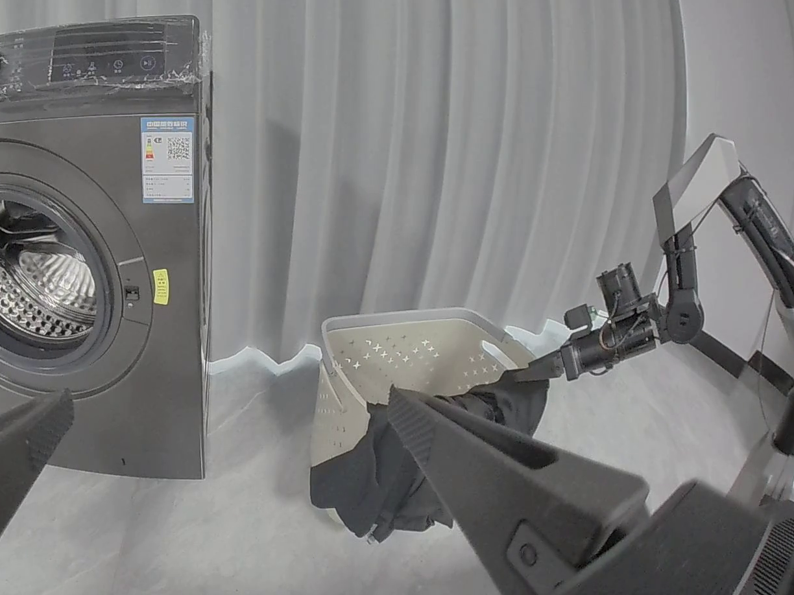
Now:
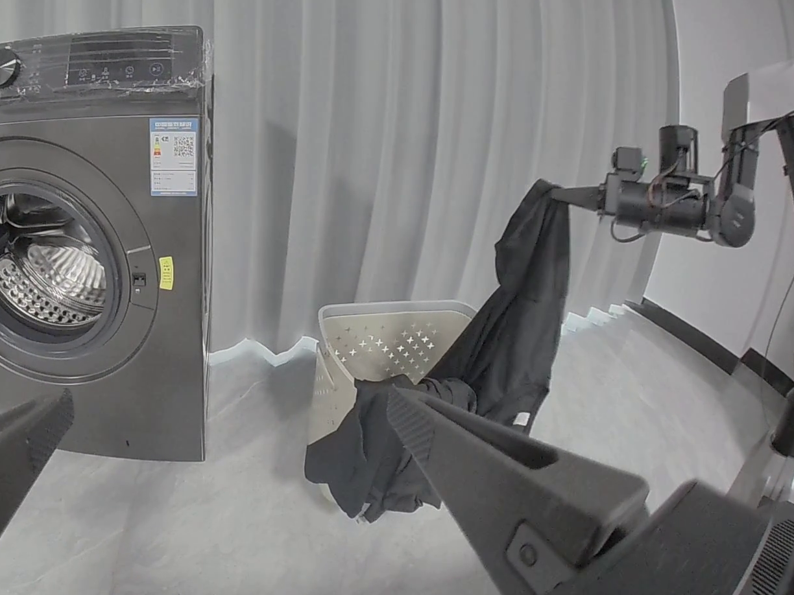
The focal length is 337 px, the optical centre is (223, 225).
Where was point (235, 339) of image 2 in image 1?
[236, 347]
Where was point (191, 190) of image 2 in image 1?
[187, 196]
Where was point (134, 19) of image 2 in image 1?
[128, 12]
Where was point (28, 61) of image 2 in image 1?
[9, 57]
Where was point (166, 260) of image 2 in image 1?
[160, 273]
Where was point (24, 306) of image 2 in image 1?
[14, 317]
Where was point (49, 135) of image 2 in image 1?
[32, 136]
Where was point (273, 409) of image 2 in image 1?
[275, 423]
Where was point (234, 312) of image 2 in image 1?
[235, 320]
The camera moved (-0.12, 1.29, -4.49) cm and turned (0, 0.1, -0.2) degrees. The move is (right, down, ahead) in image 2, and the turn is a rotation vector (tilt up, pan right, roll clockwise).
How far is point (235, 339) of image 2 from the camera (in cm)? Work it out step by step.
Same point in image 1: (236, 347)
Lens distortion: small
Without the rotation = (236, 347) rotated by (0, -0.1, 0.2) degrees = (235, 347)
Parallax in y = 347 − 339 = 8 px, too small to triangulate
Depth ≈ 110.3 cm
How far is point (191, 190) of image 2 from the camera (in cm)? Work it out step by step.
Same point in image 1: (187, 196)
Lens distortion: small
Without the rotation = (187, 196) rotated by (0, -0.1, 0.2) degrees = (187, 196)
Parallax in y = 196 − 190 = 6 px, too small to triangulate
Depth ≈ 48.9 cm
